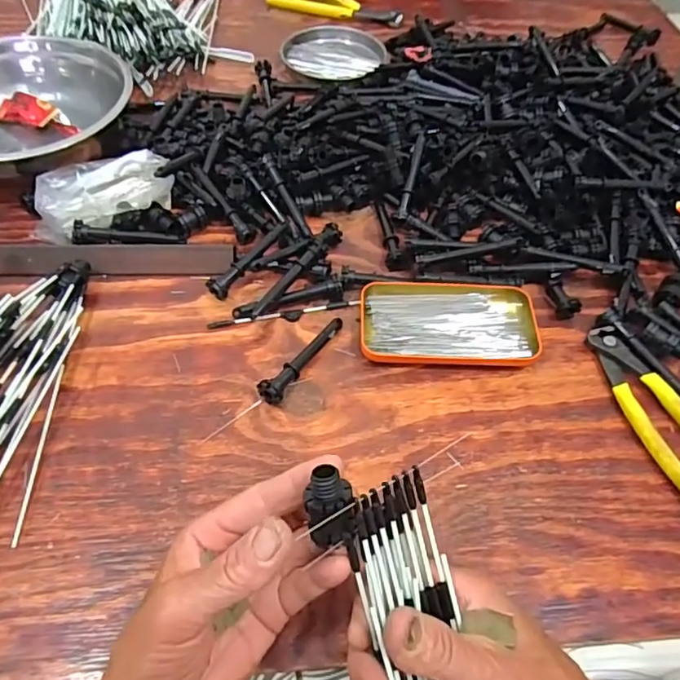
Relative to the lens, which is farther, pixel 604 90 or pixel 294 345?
pixel 604 90

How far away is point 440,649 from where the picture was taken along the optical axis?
255 mm

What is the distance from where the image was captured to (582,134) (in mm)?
605

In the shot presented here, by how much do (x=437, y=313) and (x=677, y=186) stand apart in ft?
0.99

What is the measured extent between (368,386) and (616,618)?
0.732ft

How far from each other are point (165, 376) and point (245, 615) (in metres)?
0.21

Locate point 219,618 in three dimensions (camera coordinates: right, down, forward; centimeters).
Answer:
(-6.1, 14.2, 27.8)

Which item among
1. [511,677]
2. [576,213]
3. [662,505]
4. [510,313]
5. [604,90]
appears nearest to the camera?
[511,677]

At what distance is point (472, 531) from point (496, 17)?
32.73 inches

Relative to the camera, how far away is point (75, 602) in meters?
0.33

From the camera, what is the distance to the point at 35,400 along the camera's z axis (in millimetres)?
403

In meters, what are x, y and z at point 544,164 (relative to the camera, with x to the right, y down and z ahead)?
(0.208, -0.179, 0.554)

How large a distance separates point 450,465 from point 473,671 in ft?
0.52

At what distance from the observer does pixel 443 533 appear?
366 mm

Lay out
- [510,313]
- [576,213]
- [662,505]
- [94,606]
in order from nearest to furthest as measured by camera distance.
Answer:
1. [94,606]
2. [662,505]
3. [510,313]
4. [576,213]

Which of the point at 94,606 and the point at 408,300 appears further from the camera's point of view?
the point at 408,300

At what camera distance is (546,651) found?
26.8 cm

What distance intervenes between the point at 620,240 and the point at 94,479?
492 millimetres

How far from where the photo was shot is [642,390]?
1.420ft

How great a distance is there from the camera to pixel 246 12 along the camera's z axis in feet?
2.74

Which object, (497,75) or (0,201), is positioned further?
(497,75)

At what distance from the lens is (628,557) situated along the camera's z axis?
1.188ft

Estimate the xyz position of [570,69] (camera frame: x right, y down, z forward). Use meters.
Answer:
(0.297, -0.349, 0.703)
